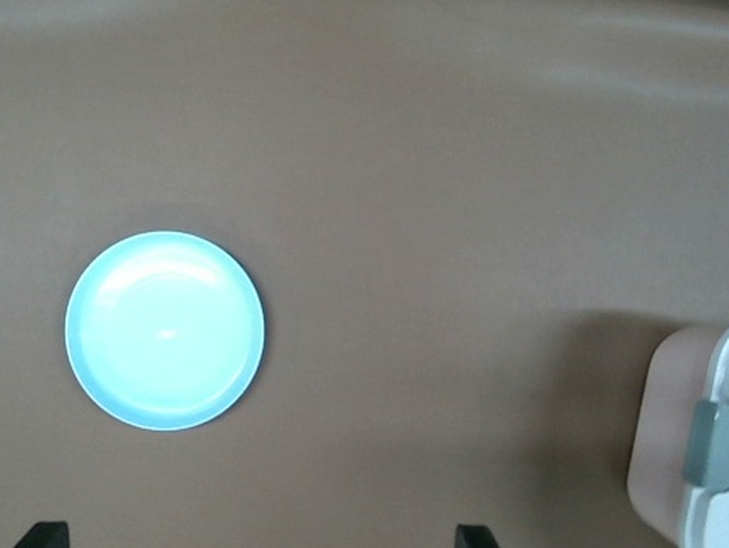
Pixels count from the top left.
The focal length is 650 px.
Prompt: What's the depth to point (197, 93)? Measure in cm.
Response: 62.2 centimetres.

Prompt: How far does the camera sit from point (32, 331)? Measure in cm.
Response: 59.4 centimetres.

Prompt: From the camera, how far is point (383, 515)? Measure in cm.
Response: 61.9 centimetres.

